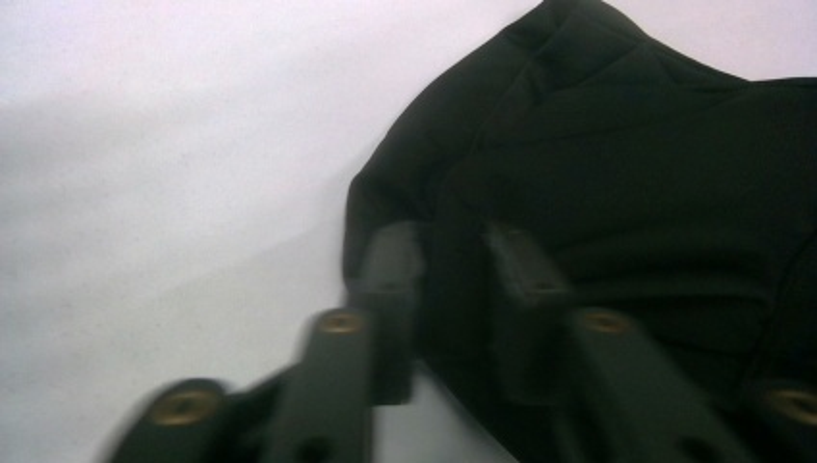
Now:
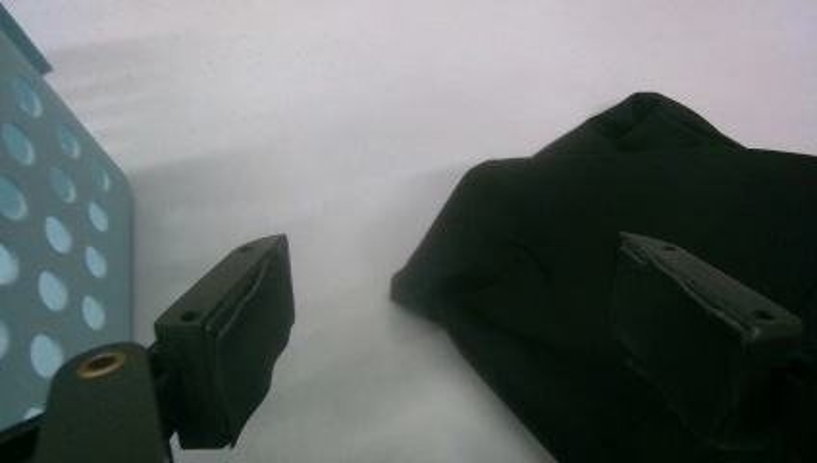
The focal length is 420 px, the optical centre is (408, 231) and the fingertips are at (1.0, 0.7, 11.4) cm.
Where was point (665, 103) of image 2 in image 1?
[584, 1]
